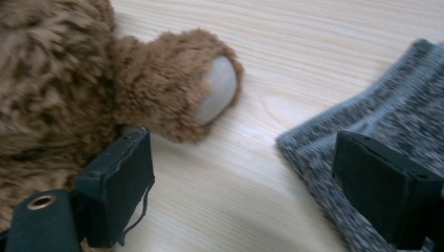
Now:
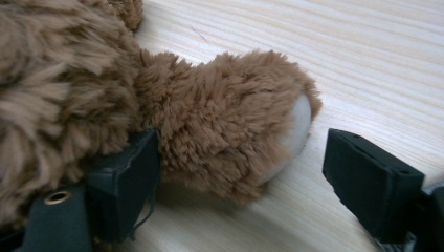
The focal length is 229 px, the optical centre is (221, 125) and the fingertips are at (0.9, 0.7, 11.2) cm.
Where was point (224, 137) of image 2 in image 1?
[167, 78]
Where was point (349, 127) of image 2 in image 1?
[270, 88]
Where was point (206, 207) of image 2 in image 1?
[165, 149]
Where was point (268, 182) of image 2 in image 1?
[209, 125]
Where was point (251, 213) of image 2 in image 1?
[199, 150]
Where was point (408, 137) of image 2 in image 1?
[311, 91]
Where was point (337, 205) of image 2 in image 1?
[262, 138]
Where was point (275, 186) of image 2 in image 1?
[216, 130]
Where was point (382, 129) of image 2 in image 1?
[293, 87]
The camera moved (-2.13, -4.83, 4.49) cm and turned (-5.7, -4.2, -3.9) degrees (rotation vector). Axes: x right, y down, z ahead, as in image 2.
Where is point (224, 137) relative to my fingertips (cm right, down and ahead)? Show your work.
Same point in image 1: (167, 78)
Lens distortion: small
Without the rotation = (167, 78) rotated by (5.7, 4.2, 3.9) degrees = (187, 51)
Shift in y = 51 - 137 = -86 px
Pixels from centre = 51 - 125 = -74 px
Depth = (focal length × move down - pixels from centre × move ahead) / shift = (229 × (-4.83) - (-74) × 4.49) / (-86) = (-1106.07 - (-332.26)) / (-86) = -773.81 / (-86) = 9.0 cm
Right of the camera = (x - centre x) × depth / focal length = (224 - 221) × 9.0 / 229 = 0.1 cm
Down from the camera = (y - centre y) × depth / focal length = (137 - 125) × 9.0 / 229 = 0.5 cm
Offset = (right, down, depth) - fingertips = (0.1, 0.5, 9.0) - (0.9, 0.7, 11.2) = (-0.8, -0.2, -2.2) cm
Would the fingertips close on that exact spot? yes
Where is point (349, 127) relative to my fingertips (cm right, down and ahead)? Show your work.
Same point in image 1: (270, 88)
Lens distortion: small
Without the rotation = (270, 88) rotated by (5.7, 4.2, 3.9) degrees = (292, 67)
Shift in y = 67 - 127 = -60 px
Pixels from centre = 67 - 125 = -58 px
Depth = (focal length × move down - pixels from centre × move ahead) / shift = (229 × (-4.83) - (-58) × 4.49) / (-60) = (-1106.07 - (-260.42)) / (-60) = -845.65 / (-60) = 14.1 cm
Right of the camera = (x - centre x) × depth / focal length = (349 - 221) × 14.1 / 229 = 7.9 cm
Down from the camera = (y - centre y) × depth / focal length = (127 - 125) × 14.1 / 229 = 0.1 cm
Offset = (right, down, depth) - fingertips = (7.9, 0.1, 14.1) - (0.9, 0.7, 11.2) = (7.0, -0.6, 2.9) cm
Would the fingertips close on that exact spot? no
